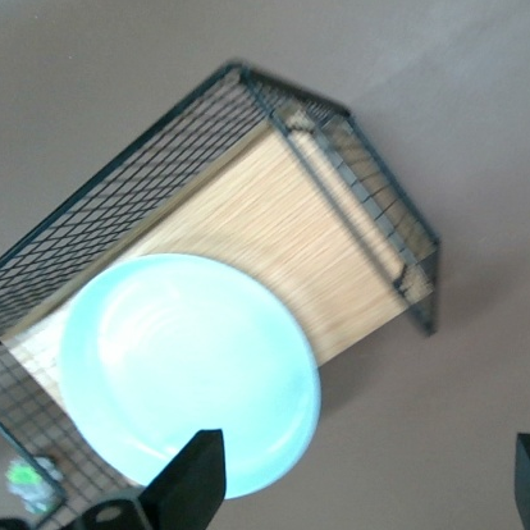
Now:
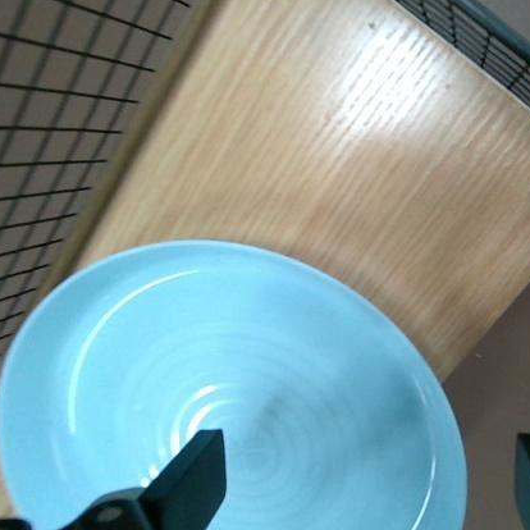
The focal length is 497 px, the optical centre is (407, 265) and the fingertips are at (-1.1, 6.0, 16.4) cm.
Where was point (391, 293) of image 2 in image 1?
[305, 312]
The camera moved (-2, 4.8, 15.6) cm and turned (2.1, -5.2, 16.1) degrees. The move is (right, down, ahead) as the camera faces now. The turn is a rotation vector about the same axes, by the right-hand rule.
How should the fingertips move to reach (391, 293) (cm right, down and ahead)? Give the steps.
Match in image 1: (305, 312)
Lens distortion: small
Corrected for the turn = (305, 312) rotated by (-2.1, 5.2, -16.1) degrees = (370, 350)
Parallax in y = 350 - 293 = 57 px
Pixels from centre = 350 - 265 = 85 px
Depth = (focal length * move down - pixels from centre * move ahead) / parallax = (497 * 4.8 - 85 * 15.6) / 57 = (2385.6 - 1326) / 57 = 1059.6 / 57 = 18.6 cm
Right of the camera = (x - centre x) * depth / focal length = (391 - 407) * 18.6 / 497 = -0.6 cm
Down from the camera = (y - centre y) * depth / focal length = (293 - 265) * 18.6 / 497 = 1.0 cm
From the fingertips = (right, down, depth) - fingertips = (-0.6, 1.0, 18.6) - (-1.1, 6.0, 16.4) = (0.5, -5.0, 2.2) cm
Would closing now pinch that exact spot? no
